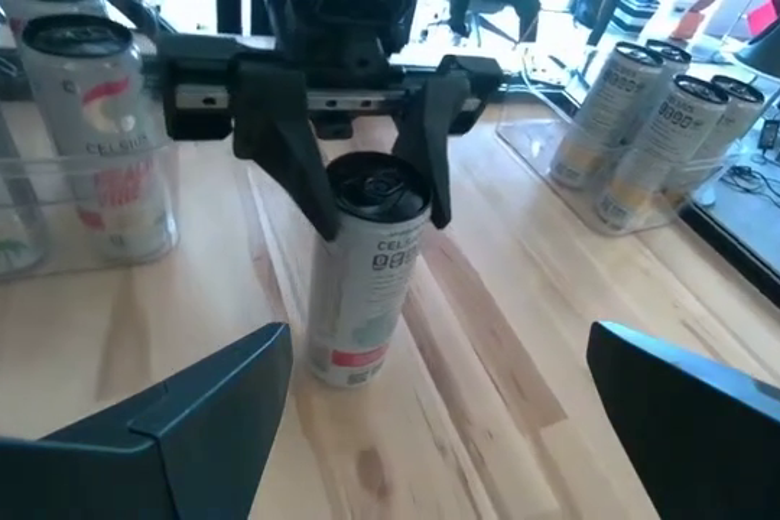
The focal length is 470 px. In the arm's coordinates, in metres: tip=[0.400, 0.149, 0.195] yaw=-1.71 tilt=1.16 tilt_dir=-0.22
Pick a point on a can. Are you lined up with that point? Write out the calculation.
Can: pixel (364, 275)
Spot straight below the gripper: below the picture
Error right in the picture: about -0.014 m
Error up in the picture: about 0.098 m
Picture right, in the arm's axes = (cos(yaw), sin(yaw)) = (cos(-1.71), sin(-1.71)) = (-0.139, -0.990)
Picture up, in the arm's axes = (-sin(yaw), cos(yaw)) = (0.990, -0.139)
Move = error right * picture right + error up * picture up = -0.014 * (-0.139, -0.990) + 0.098 * (0.990, -0.139) = (0.099, 0.000) m
Goal = tip + move = (0.400, 0.149) + (0.099, 0.000) = (0.499, 0.149) m
Length of the move = sqrt(0.099^2 + 0.000^2) = 0.099 m
Lined up (within 0.02 m)? 0.099 >= 0.02, so no
